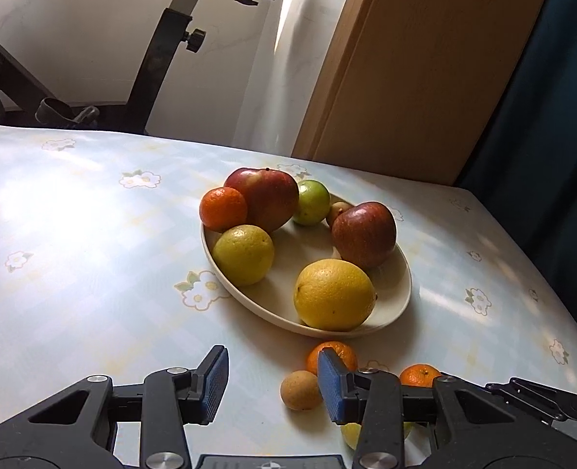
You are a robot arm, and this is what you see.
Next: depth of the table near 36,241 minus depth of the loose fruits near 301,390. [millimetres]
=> approx. 45 mm
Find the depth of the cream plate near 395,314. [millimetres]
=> approx. 287 mm
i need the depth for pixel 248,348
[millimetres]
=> approx. 249 mm
